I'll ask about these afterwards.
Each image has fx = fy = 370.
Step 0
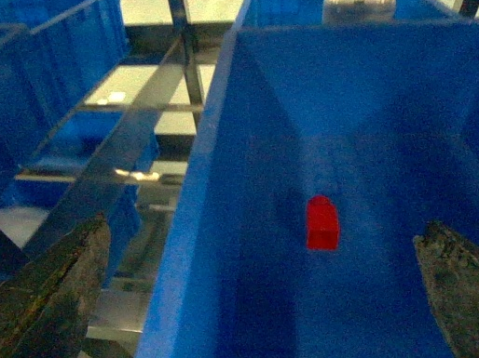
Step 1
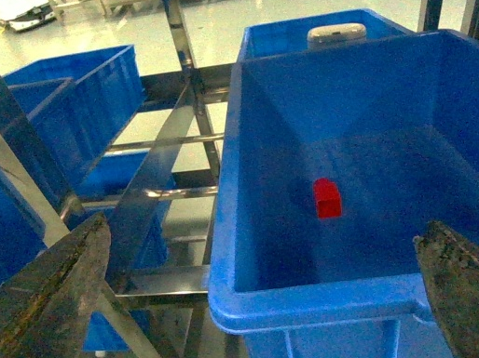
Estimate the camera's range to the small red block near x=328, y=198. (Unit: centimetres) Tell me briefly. Maybe 50.1 centimetres.
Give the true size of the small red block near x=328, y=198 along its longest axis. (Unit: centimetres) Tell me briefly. I'd say 5.7 centimetres.
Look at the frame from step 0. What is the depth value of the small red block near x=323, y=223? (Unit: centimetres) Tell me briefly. 39.5 centimetres.
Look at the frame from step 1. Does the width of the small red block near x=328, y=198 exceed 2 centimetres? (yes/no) yes
